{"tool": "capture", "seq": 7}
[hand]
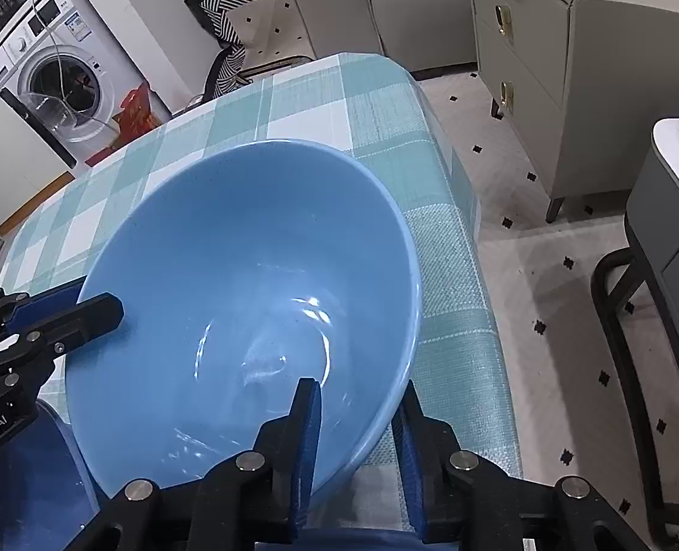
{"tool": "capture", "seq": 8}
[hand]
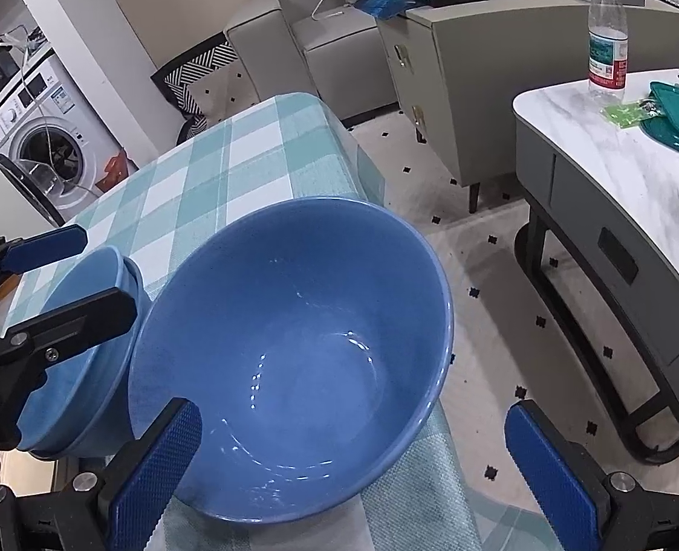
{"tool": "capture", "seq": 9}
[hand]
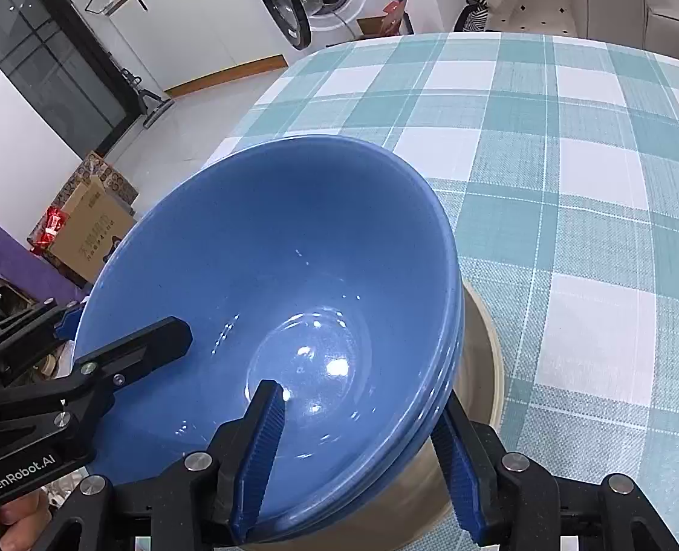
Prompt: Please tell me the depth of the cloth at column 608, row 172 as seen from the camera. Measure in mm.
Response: roughly 231 millimetres

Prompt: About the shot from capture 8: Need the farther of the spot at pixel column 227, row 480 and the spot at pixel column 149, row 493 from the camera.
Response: the spot at pixel column 227, row 480

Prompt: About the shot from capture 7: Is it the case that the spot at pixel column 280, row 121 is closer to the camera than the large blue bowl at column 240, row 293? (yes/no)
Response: no

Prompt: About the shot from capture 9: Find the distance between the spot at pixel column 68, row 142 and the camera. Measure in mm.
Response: roughly 1729 millimetres

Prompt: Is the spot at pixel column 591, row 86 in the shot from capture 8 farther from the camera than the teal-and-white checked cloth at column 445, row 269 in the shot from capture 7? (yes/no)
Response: yes

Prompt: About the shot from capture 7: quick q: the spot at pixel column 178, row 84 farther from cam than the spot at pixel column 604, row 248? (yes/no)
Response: yes

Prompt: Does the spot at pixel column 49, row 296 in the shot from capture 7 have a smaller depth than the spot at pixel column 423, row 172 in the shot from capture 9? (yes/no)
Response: yes

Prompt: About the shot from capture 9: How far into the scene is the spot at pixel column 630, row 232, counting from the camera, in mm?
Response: roughly 200 millimetres

